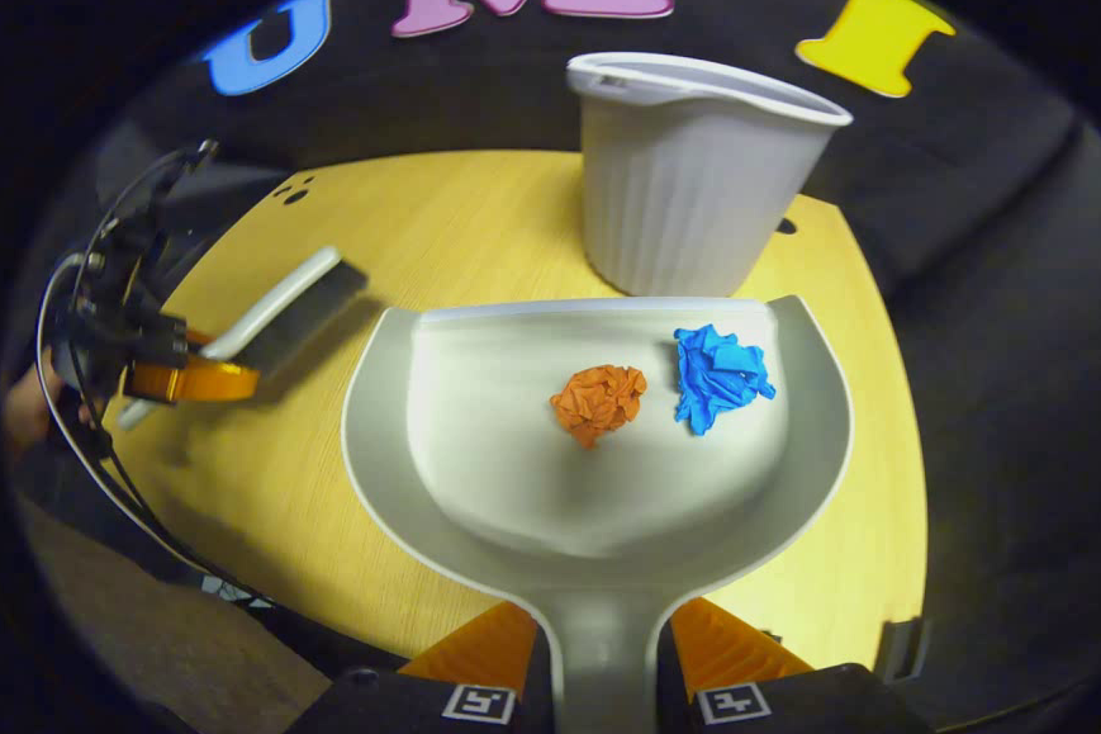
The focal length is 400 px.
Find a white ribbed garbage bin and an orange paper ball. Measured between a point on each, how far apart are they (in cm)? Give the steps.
White ribbed garbage bin: pixel (691, 180), depth ~ 19.3 cm
Orange paper ball: pixel (597, 402), depth ~ 18.2 cm
Difference across the image ~ 15.4 cm
Depth difference = 19.3 - 18.2 = 1.1 cm
Distance = sqrt(difference across the image**2 + depth difference**2) = sqrt(15.4**2 + 1.1**2) = 15.4 cm
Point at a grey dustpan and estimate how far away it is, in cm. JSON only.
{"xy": [603, 514], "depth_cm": 16.6}
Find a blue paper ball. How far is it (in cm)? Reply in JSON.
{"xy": [720, 378], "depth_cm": 17.7}
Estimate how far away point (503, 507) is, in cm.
16.6
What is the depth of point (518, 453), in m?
0.179
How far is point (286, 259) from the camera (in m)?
0.335
